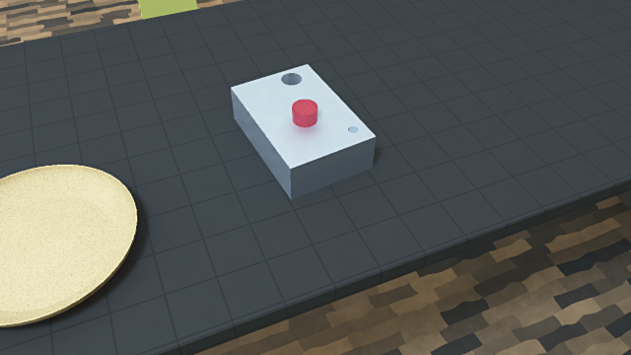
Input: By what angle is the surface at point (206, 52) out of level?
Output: 0 degrees.
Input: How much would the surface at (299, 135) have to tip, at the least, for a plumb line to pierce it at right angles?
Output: 0 degrees.
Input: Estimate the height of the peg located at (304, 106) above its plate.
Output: 2.1 cm.
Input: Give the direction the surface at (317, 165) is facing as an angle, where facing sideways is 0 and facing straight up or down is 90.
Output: 0 degrees.
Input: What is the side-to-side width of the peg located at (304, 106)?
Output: 3.4 cm.
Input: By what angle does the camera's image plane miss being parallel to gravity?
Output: 46 degrees.
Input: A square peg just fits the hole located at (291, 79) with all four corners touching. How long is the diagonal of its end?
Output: 3.1 cm.
